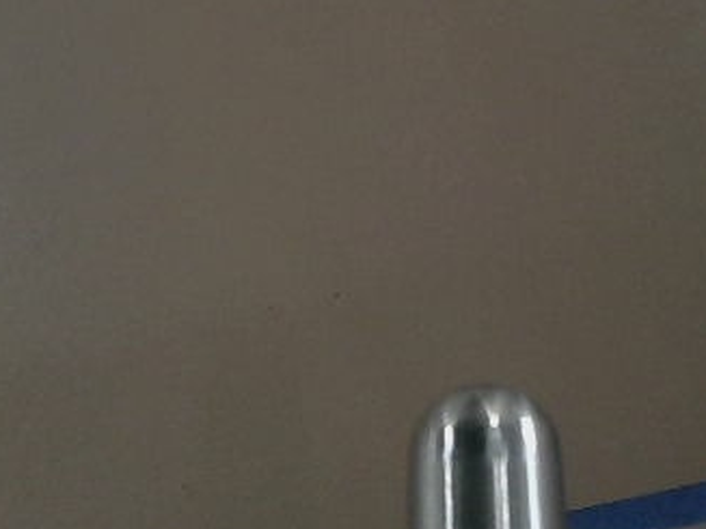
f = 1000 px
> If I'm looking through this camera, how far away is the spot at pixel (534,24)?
12.8 in.
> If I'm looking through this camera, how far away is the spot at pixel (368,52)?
13.4 in.
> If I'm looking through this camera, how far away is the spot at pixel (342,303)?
12.1 in.
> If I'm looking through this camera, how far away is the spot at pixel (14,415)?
12.8 in.
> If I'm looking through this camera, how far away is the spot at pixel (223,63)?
14.0 in.
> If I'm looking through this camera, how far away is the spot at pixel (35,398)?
12.8 in.
